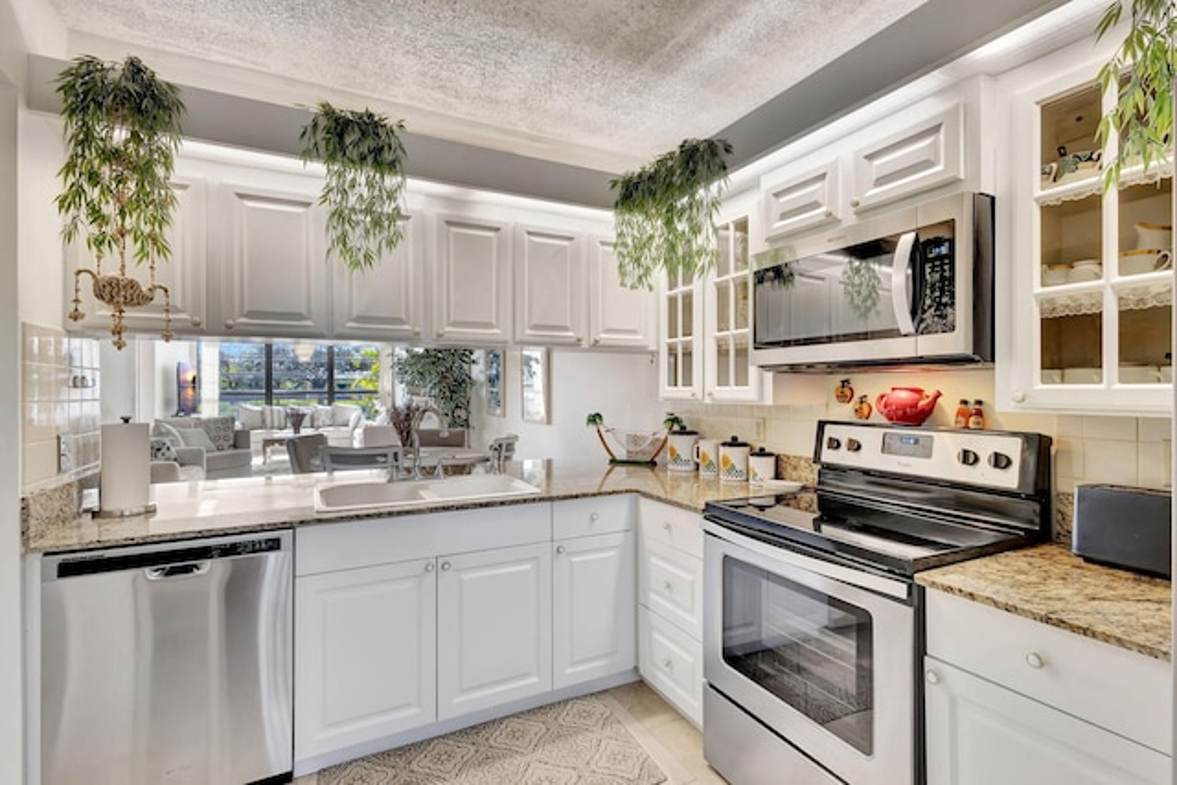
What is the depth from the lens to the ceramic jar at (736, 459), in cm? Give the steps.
Edge pixels: (734, 435), (734, 481)
Actual size across the view ≈ 21.4 cm
Size in the image = 481 − 435 = 46 px
Focal length ≈ 580 px
Depth = focal length × actual size / size in the image = 580 × 21.4 / 46 = 269.8 cm
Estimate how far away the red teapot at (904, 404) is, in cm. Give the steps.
Edge pixels: (874, 402), (935, 408)
Actual size across the view ≈ 21.5 cm
Size in the image = √((935 − 874)² + (408 − 402)²) = 61 px
Depth = focal length × actual size / size in the image = 580 × 21.5 / 61 = 204.4 cm
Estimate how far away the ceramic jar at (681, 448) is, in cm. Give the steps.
Edge pixels: (681, 430), (681, 471)
Actual size across the view ≈ 21.5 cm
Size in the image = 471 − 430 = 41 px
Depth = focal length × actual size / size in the image = 580 × 21.5 / 41 = 304.1 cm
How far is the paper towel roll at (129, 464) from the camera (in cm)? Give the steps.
Edge pixels: (126, 422), (125, 516)
Actual size across the view ≈ 31.7 cm
Size in the image = √((126 − 125)² + (516 − 422)²) = 94 px
Depth = focal length × actual size / size in the image = 580 × 31.7 / 94 = 195.6 cm
